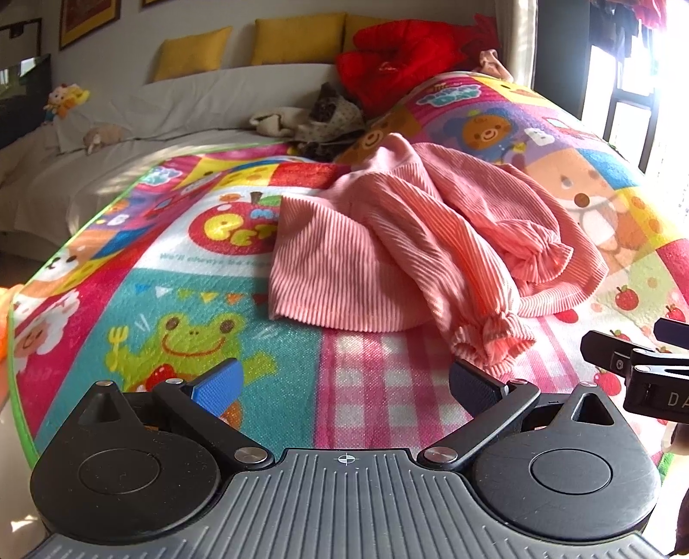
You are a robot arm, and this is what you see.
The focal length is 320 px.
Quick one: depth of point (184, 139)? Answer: 105.3 centimeters
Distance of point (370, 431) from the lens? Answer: 16.9 centimeters
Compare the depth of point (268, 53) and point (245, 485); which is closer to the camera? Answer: point (245, 485)
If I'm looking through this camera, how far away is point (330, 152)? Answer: 72.0 centimeters
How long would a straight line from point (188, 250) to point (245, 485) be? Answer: 29.1 centimeters
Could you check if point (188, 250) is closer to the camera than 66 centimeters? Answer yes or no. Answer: yes
